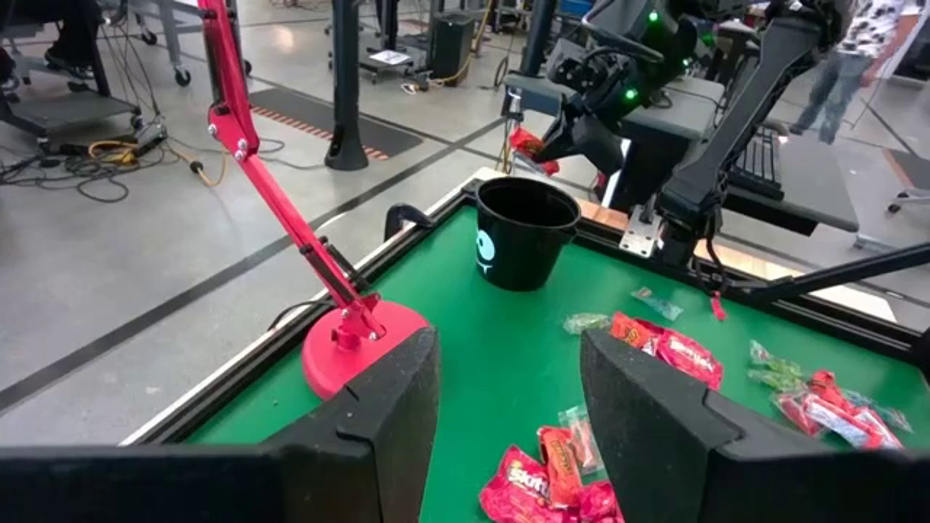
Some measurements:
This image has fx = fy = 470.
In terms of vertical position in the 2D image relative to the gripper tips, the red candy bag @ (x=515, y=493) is further down.
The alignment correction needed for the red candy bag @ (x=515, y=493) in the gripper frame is 2.9 cm right and 27.3 cm down.
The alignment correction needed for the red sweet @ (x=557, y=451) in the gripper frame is 7.1 cm right and 25.8 cm down.
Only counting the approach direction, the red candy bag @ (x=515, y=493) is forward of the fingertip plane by 22.3 cm.
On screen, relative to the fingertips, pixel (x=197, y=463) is lower.
